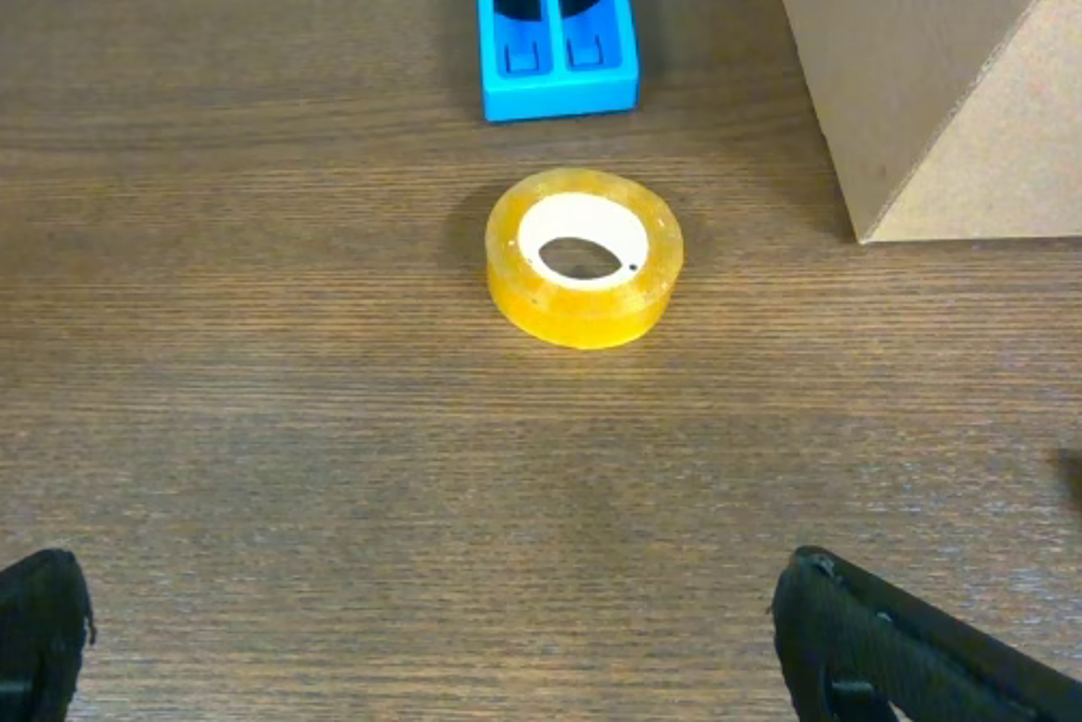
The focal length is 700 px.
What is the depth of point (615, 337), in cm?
20.3
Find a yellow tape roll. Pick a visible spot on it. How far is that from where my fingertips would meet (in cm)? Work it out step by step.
Where the fingertips would meet: at (433, 583), depth ≈ 9.5 cm
Yellow tape roll: at (589, 205), depth ≈ 21.1 cm
Forward = object depth − fingertip depth = 21.1 − 9.5 = 11.6 cm
Right of the fingertips ≈ 4.6 cm
Down from the fingertips ≈ -7.3 cm
Distance = √(forward² + right² + down²) = √(11.6² + 4.6² + (-7.3)²) = 14.5 cm
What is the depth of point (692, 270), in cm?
21.6
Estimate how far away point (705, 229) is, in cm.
22.3
